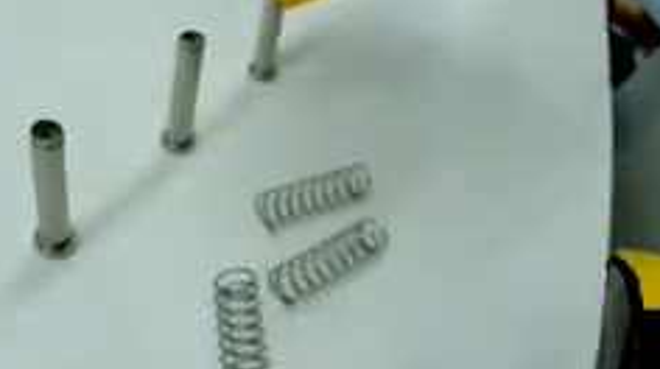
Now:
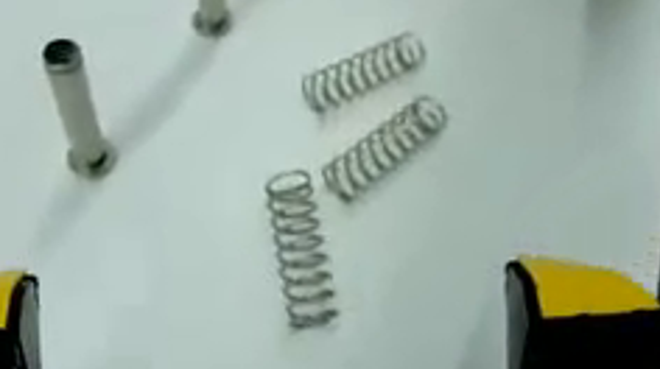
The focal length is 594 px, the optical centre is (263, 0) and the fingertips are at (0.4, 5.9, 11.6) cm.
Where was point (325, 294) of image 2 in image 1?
out of view
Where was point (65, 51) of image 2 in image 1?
[50, 130]
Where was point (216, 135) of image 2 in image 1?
[173, 236]
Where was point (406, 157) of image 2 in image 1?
[347, 271]
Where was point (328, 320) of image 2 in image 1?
out of view
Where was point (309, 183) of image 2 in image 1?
[254, 282]
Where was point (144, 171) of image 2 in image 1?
[103, 260]
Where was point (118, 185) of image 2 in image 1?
[79, 269]
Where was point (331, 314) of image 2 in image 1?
out of view
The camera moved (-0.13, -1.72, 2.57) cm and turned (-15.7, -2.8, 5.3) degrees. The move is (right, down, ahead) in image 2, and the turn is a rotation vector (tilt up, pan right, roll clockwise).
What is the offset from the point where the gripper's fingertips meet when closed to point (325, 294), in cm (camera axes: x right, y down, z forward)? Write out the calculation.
Match in image 1: out of view, so can't triangulate
Depth ≈ 17.4 cm
Right of the camera ≈ 2.0 cm
Down from the camera ≈ 9.5 cm
From the fingertips = (right, down, depth) − fingertips = (2.0, 9.5, 17.4) − (0.4, 5.9, 11.6) = (1.6, 3.6, 5.8) cm
Between the fingers? no
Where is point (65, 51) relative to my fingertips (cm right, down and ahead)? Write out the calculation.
Match in image 1: (50, 130)
Lens distortion: too large to triangulate
Depth ≈ 16.3 cm
Right of the camera ≈ -5.7 cm
Down from the camera ≈ 1.5 cm
From the fingertips = (right, down, depth) − fingertips = (-5.7, 1.5, 16.3) − (0.4, 5.9, 11.6) = (-6.1, -4.4, 4.7) cm
Between the fingers? no
